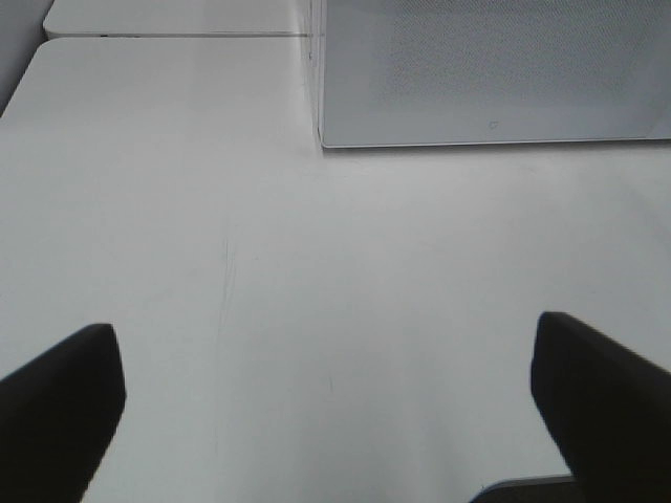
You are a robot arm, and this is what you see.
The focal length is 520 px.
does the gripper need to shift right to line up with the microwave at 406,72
Yes.
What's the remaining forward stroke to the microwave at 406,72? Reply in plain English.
The approach depth from the fingertips to the microwave at 406,72 is about 39.1 cm.
